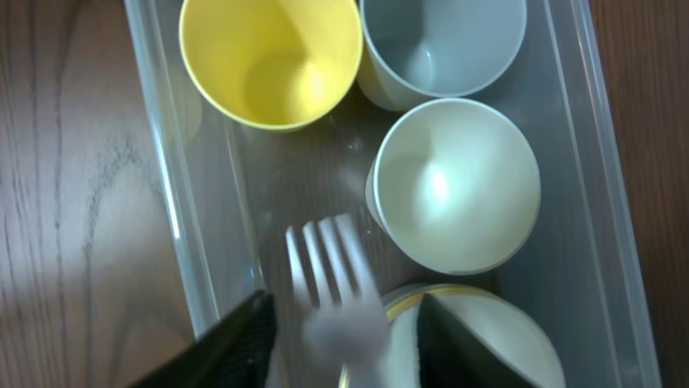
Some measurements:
the container at (x=254, y=181) lateral side - left
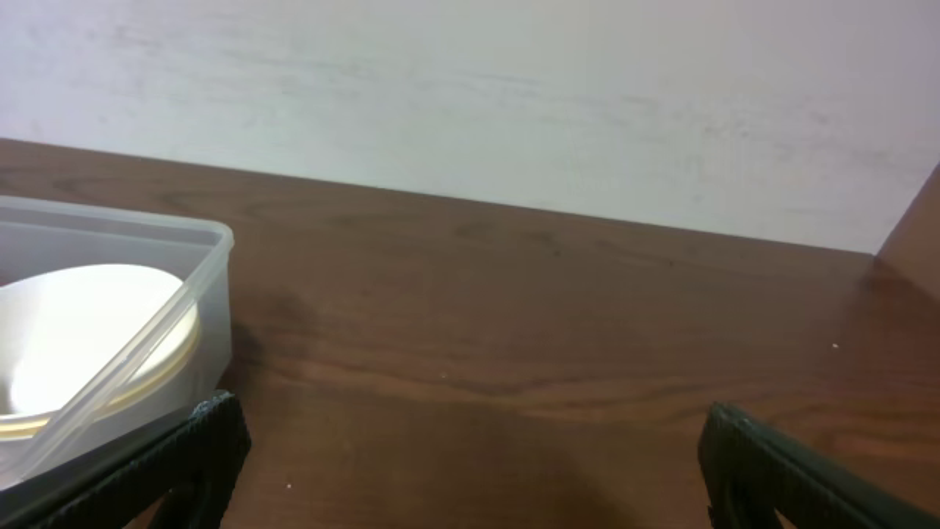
the container at (x=56, y=235) lateral side - left
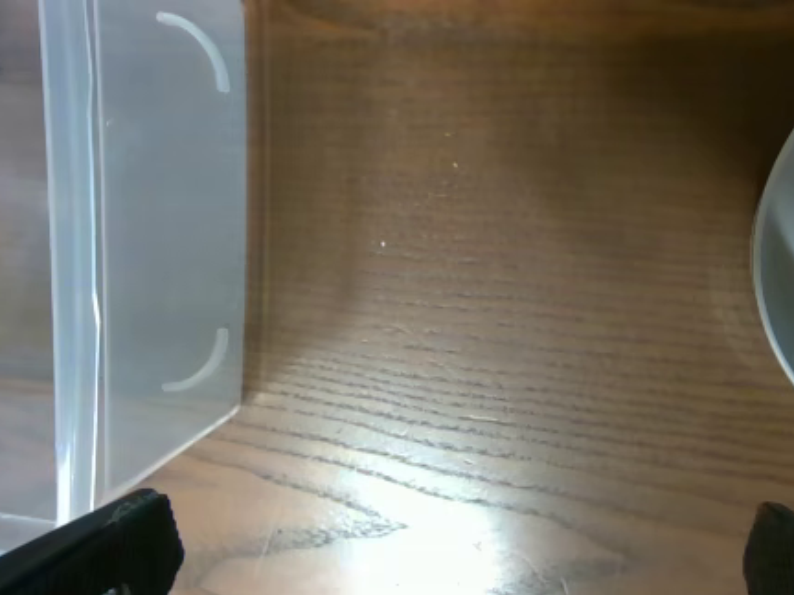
the container at (x=59, y=239) lateral side - left
